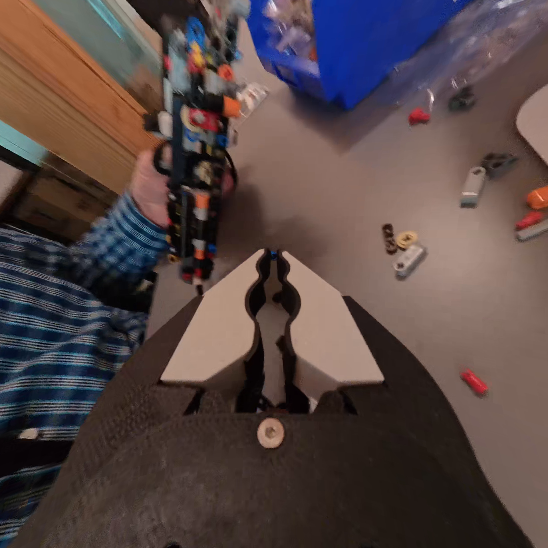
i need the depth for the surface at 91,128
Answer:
Roughly 0.509 meters.
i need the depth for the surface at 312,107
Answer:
Roughly 0.295 meters.
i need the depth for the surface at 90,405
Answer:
Roughly 0.215 meters.
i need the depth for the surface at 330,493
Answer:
Roughly 0.041 meters.
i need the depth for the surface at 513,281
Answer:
Roughly 0.122 meters.
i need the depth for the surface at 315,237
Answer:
Roughly 0.207 meters.
